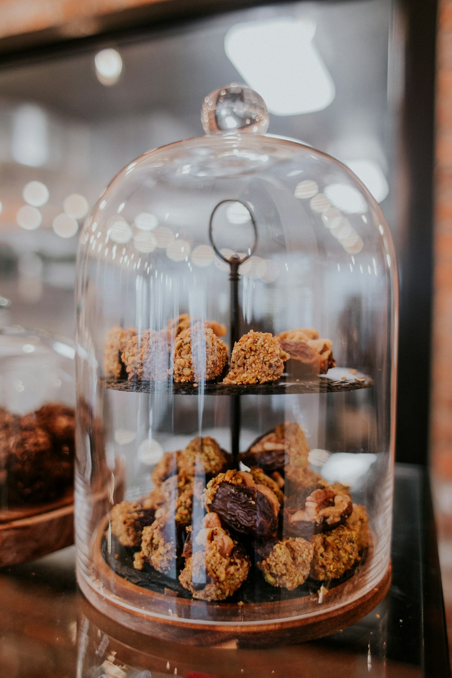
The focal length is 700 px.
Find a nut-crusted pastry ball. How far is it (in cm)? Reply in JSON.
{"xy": [214, 562], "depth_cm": 41.3}
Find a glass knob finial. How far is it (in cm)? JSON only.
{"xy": [234, 111], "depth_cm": 49.1}
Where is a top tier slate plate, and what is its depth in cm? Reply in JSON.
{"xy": [268, 388], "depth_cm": 42.0}
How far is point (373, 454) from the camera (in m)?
0.49
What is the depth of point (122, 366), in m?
0.46
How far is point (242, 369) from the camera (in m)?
0.43
